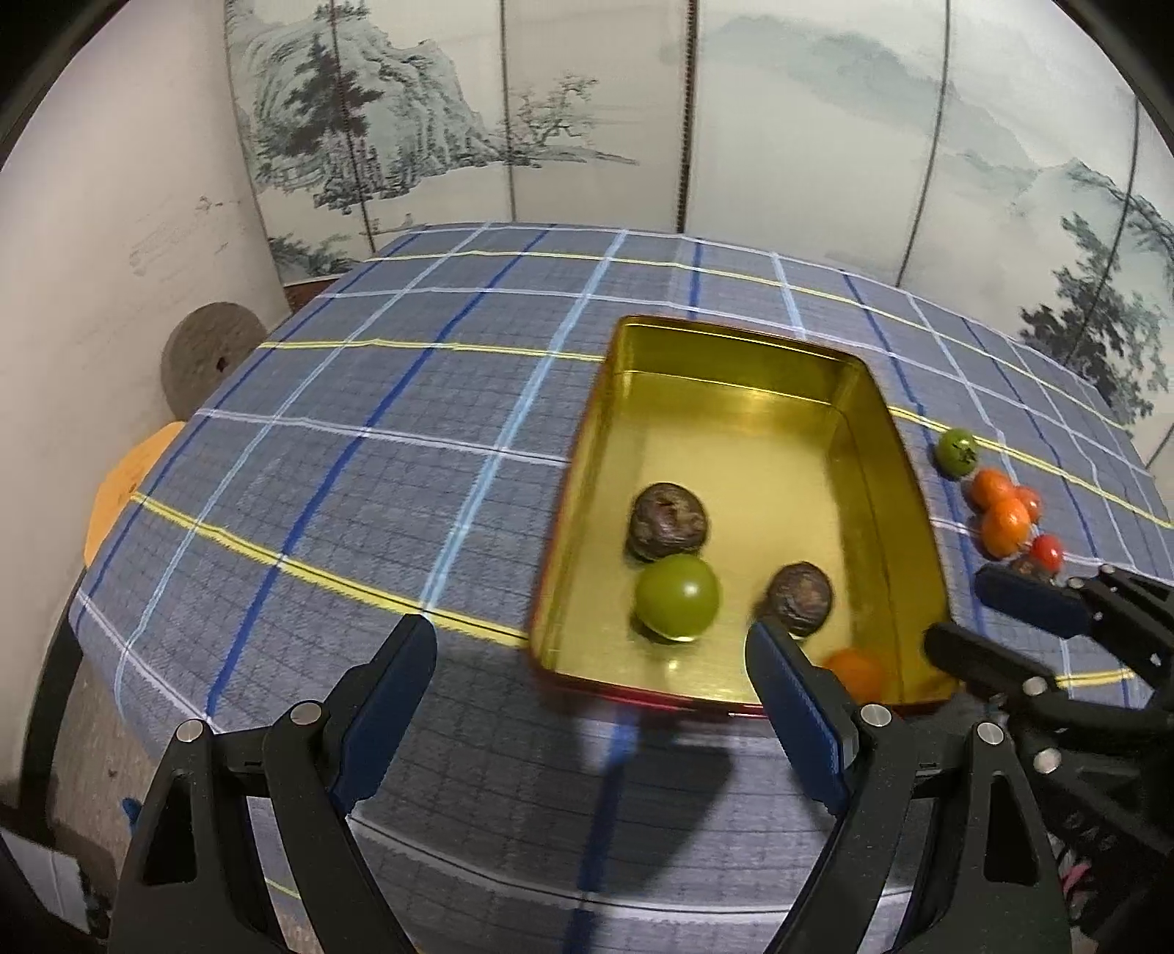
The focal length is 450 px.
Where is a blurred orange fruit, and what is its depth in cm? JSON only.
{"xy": [854, 671], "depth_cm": 15.8}
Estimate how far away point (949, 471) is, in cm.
25.1
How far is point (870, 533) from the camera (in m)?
0.228
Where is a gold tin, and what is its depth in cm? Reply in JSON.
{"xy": [734, 333], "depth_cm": 27.7}
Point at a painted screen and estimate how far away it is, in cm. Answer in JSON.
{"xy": [588, 111], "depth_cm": 70.6}
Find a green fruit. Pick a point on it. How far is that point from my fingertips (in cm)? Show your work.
Where the fingertips would meet: at (587, 613), depth: about 13.1 cm
Green fruit: at (677, 597), depth: about 17.3 cm
Ahead = object depth - fingertip depth = 17.3 - 13.1 = 4.2 cm
Right of the fingertips: about 3.6 cm
Down from the fingertips: about 0.5 cm
Total distance = sqrt(ahead^2 + right^2 + down^2) = sqrt(4.2^2 + 3.6^2 + 0.5^2) = 5.6 cm
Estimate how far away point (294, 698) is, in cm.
16.9
